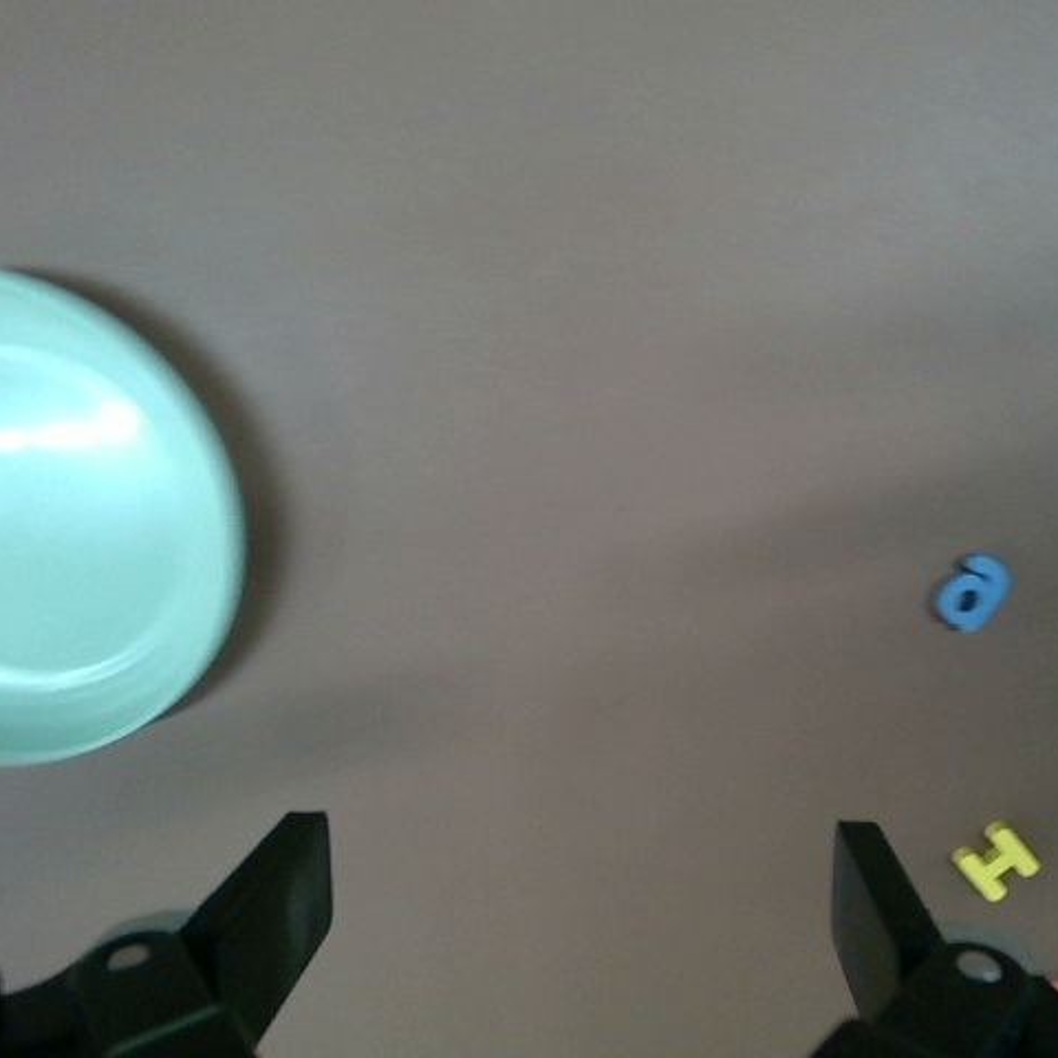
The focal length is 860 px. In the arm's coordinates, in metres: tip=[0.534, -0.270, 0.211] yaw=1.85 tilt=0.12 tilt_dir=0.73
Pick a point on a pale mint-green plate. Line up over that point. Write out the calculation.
Pale mint-green plate: at (84, 519)
Where the gripper would land: (587, 583)
Error right in the image ≈ -0.208 m
Error up in the image ≈ 0.035 m
Image right, in the arm's axes = (cos(yaw), sin(yaw)) = (cos(1.85), sin(1.85)) = (-0.276, 0.961)
Image up, in the arm's axes = (-sin(yaw), cos(yaw)) = (-0.961, -0.276)
Move = error right × image right + error up × image up = -0.208 × (-0.276, 0.961) + 0.035 × (-0.961, -0.276) = (0.024, -0.210) m
New position = tip + move = (0.534, -0.270) + (0.024, -0.210) = (0.558, -0.480) m
Length of the move = √(0.024² + (-0.210)²) = 0.211 m
Lined up before the move (within 0.02 m)? 0.211 ≥ 0.02, so no
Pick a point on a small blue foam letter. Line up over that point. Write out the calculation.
Small blue foam letter: at (966, 600)
Where the gripper would land: (587, 583)
Error right in the image ≈ 0.174 m
Error up in the image ≈ -0.014 m
Image right, in the arm's axes = (cos(yaw), sin(yaw)) = (cos(1.85), sin(1.85)) = (-0.276, 0.961)
Image up, in the arm's axes = (-sin(yaw), cos(yaw)) = (-0.961, -0.276)
Move = error right × image right + error up × image up = 0.174 × (-0.276, 0.961) + (-0.014) × (-0.961, -0.276) = (-0.035, 0.171) m
New position = tip + move = (0.534, -0.270) + (-0.035, 0.171) = (0.499, -0.099) m
Length of the move = √((-0.035)² + 0.171²) = 0.175 m
Lined up before the move (within 0.02 m)? 0.175 ≥ 0.02, so no
